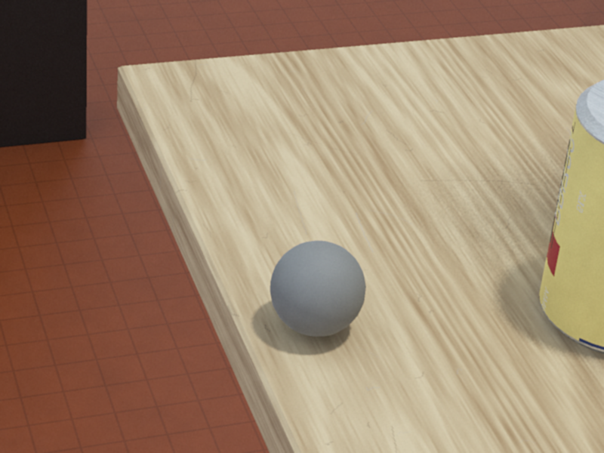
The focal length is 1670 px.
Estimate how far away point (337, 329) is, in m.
0.735
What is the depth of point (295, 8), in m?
3.060
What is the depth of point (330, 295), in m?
0.723
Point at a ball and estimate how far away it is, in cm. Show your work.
Location: (318, 288)
Edges: (283, 254), (351, 322)
Span in the image = sqrt((351 - 283)**2 + (322 - 254)**2) = 96 px
Physical span ~ 4.2 cm
Distance = focal length * physical span / span in the image = 1670 * 4.2 / 96 = 73.1 cm
